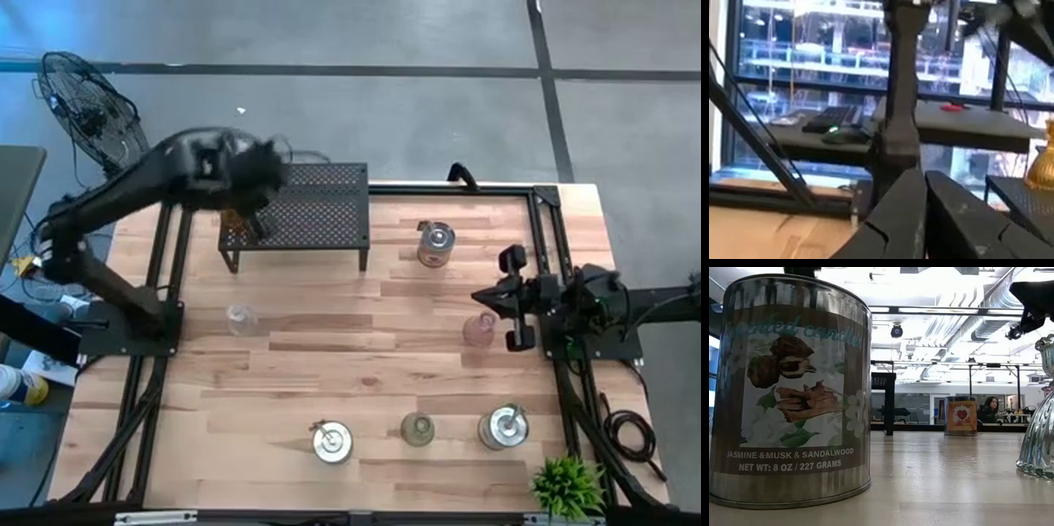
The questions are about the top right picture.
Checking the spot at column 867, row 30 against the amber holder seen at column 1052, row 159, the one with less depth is the amber holder seen at column 1052, row 159.
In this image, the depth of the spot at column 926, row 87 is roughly 341 cm.
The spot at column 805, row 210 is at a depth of 77 cm.
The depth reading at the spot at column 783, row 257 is 60 cm.
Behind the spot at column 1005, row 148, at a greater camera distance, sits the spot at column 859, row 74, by 249 cm.
